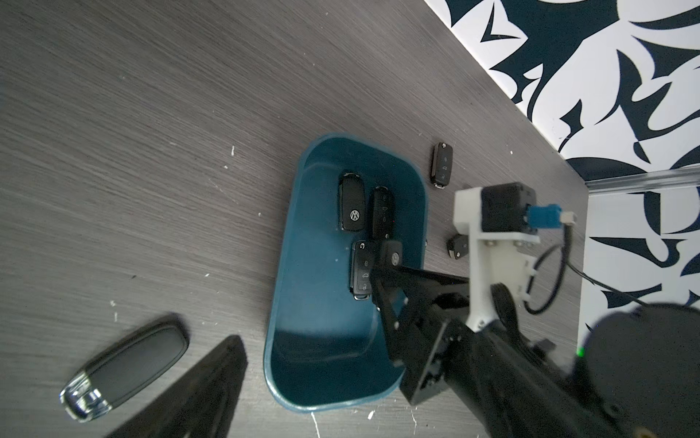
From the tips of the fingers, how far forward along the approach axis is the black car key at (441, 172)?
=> Roughly 31.4cm.
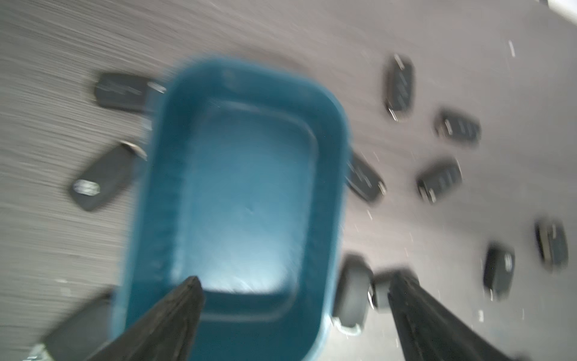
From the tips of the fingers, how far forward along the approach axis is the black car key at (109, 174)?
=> Roughly 10.9cm.
